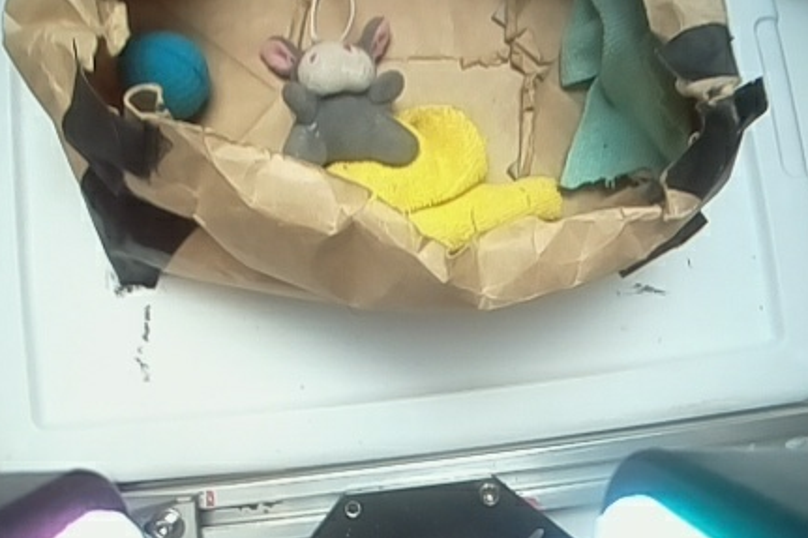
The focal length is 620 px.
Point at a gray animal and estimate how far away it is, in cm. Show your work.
Location: (336, 94)
Edge pixels: (292, 111), (402, 87)
Size in pixels = √((402 - 292)² + (111 - 87)²) = 113 px
Actual size ≈ 4.9 cm
Depth = focal length · actual size / size in pixels = 620 · 4.9 / 113 = 26.9 cm
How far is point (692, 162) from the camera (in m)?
0.18
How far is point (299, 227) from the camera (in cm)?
17.7
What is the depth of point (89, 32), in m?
0.20
